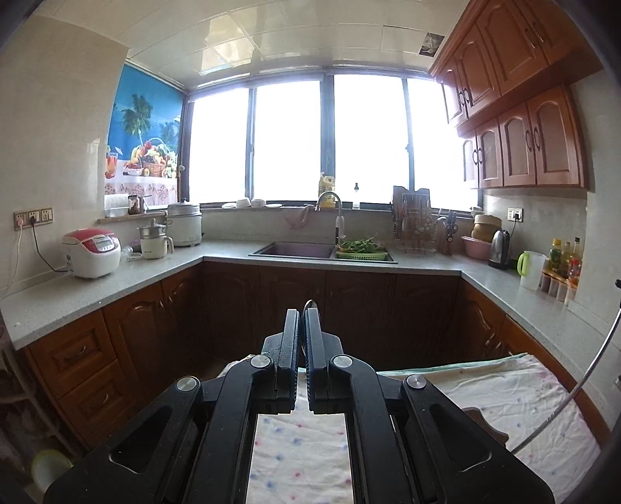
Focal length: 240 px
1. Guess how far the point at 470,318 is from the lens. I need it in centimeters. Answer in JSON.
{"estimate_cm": 85.3}
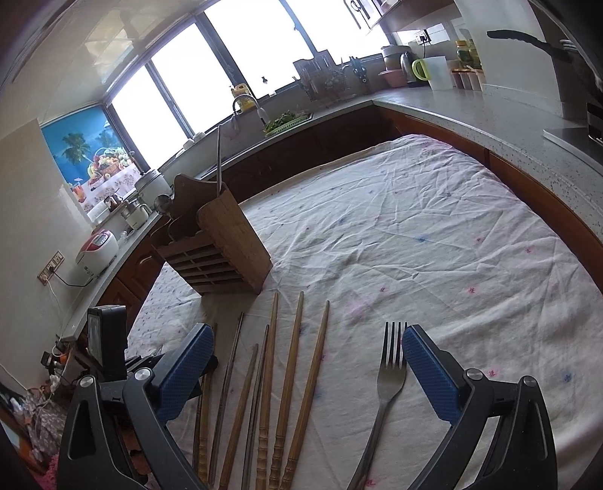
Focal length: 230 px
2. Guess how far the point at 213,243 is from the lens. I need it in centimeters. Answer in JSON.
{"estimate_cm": 25.5}
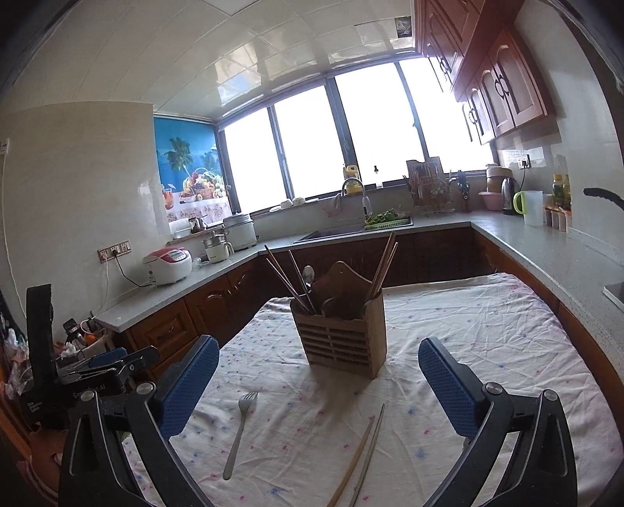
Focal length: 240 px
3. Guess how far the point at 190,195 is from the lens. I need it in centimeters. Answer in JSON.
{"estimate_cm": 190.6}
